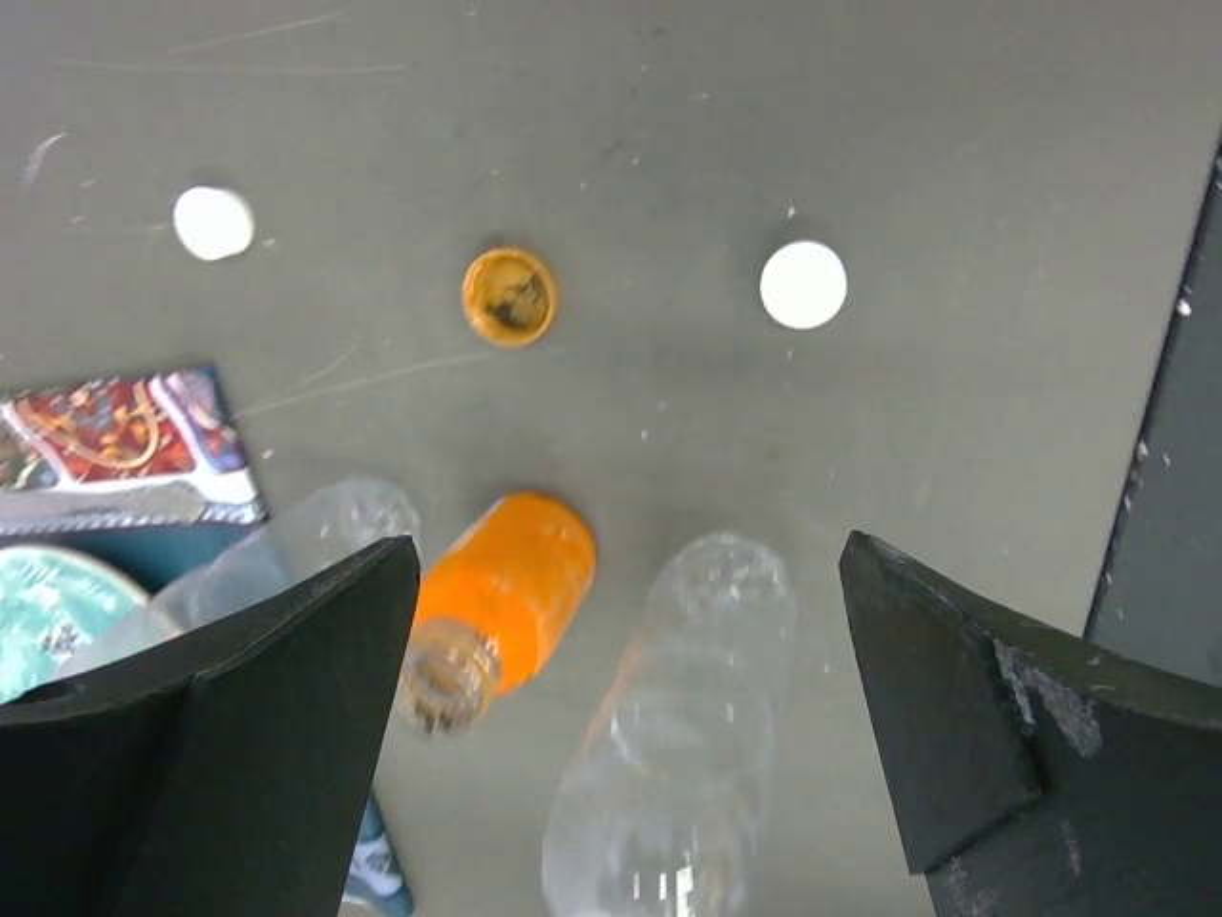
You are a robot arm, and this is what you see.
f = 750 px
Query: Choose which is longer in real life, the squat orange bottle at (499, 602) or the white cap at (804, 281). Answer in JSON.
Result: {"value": "squat orange bottle"}
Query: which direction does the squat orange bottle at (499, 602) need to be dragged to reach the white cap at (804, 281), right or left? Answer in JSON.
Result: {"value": "right"}
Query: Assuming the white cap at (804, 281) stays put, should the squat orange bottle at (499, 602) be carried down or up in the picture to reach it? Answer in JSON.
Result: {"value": "up"}
